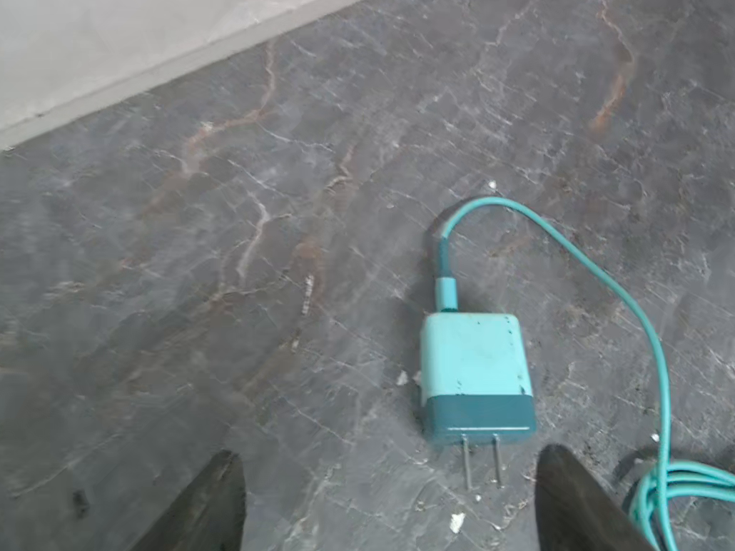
How far apart sideways are the gripper tips and the plug at <475, 377>, and in what direction?
=> 3.4 cm right
How far is the plug at <475, 377> in front of your fingers, counting only the gripper's forward direction?
=> 7.7 cm
